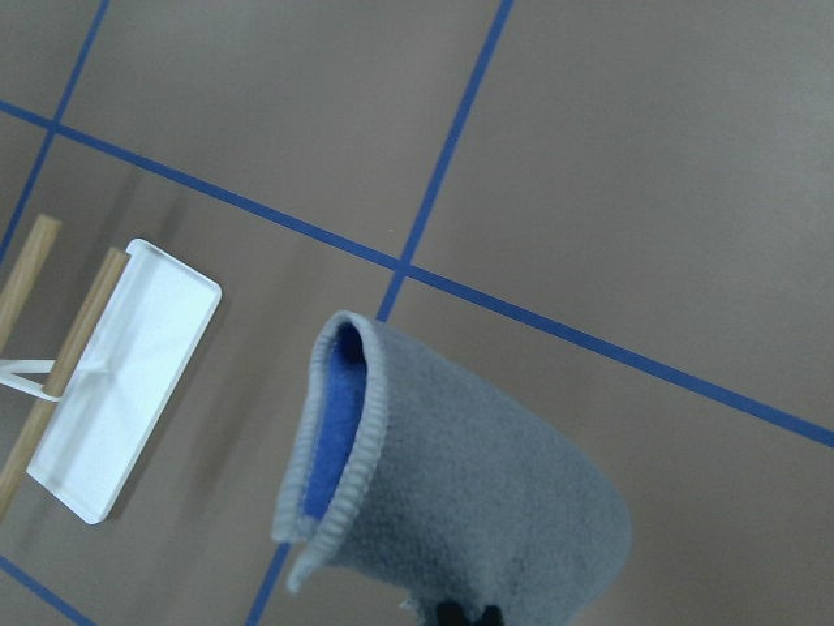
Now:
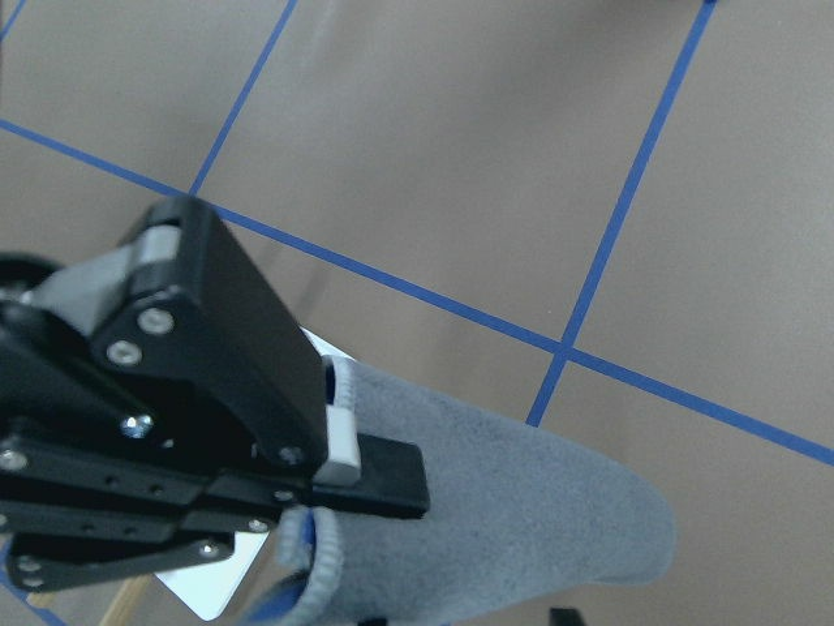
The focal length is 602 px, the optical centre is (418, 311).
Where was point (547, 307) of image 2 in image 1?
[389, 226]
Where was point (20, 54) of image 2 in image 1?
out of view
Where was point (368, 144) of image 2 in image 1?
[223, 64]
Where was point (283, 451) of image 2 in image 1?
moved
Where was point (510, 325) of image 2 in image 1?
[355, 245]
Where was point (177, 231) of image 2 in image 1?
moved
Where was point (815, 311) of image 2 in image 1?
[627, 222]
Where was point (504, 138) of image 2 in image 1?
[353, 56]
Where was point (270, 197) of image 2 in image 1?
[131, 122]
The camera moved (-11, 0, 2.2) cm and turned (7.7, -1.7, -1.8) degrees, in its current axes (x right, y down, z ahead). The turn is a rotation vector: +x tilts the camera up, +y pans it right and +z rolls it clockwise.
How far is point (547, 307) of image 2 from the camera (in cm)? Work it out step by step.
Match in image 1: (389, 226)
Lens distortion: small
Corrected for the turn = (389, 226) rotated by (-7.7, 1.7, 1.8) degrees = (408, 307)
Disparity in x = 408 - 547 = -139 px
Pixels from centre = 408 - 418 = -10 px
Depth = (focal length * move right - pixels from centre * move ahead) / disparity = (602 * (-11) - (-10) * 2.2) / (-139) = (-6622 - (-22)) / (-139) = -6600 / (-139) = 47.5 cm
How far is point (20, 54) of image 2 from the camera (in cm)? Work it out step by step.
Match in image 1: out of view, so can't triangulate
Depth ≈ 74.5 cm
